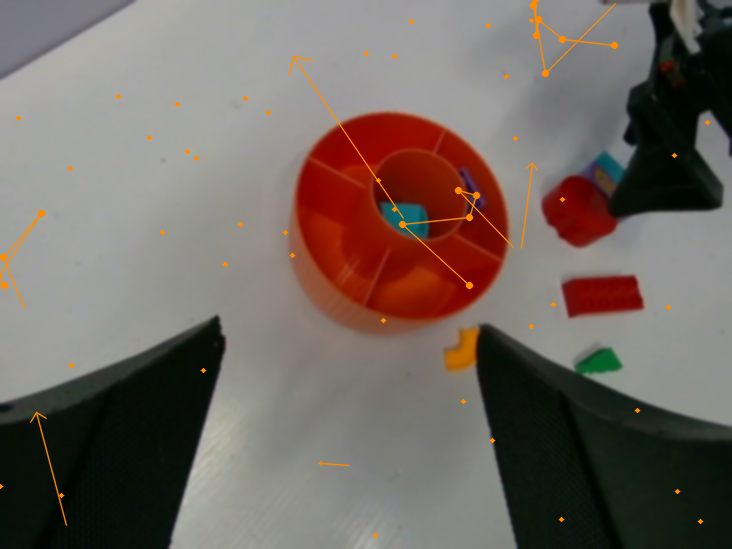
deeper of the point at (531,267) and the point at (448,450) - The point at (531,267)
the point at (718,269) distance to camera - 44 cm
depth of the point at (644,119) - 28 cm
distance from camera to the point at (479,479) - 34 cm
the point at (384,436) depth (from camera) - 34 cm
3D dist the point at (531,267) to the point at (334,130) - 22 cm
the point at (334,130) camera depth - 30 cm
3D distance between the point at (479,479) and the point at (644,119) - 28 cm
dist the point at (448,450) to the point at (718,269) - 33 cm
